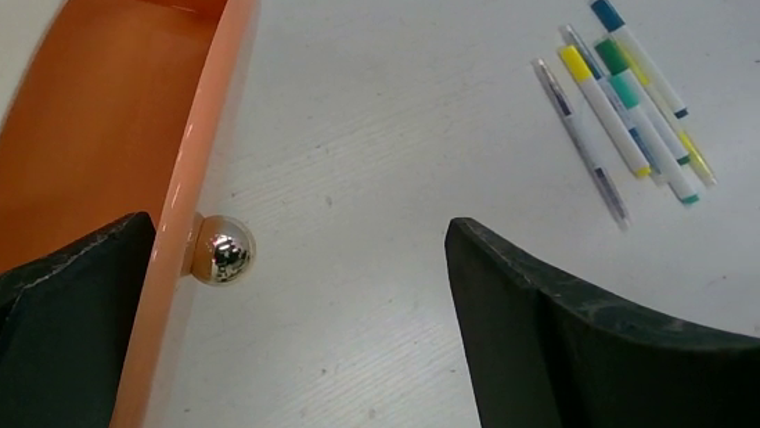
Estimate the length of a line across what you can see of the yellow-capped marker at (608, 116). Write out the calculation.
Real span ≈ 12.4 cm
Endpoints: (566, 47), (645, 176)
Span in the image = √((645 − 566)² + (176 − 47)²) = 151 px
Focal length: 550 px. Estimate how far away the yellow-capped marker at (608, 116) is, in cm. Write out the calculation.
Depth = focal length × real span / span in the image = 550 × 12.4 / 151 = 45.2 cm
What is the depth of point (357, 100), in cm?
41.4
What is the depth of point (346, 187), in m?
0.401
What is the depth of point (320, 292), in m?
0.385
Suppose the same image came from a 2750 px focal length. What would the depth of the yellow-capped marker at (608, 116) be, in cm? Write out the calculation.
Depth = focal length × real span / span in the image = 2750 × 12.4 / 151 = 225.8 cm
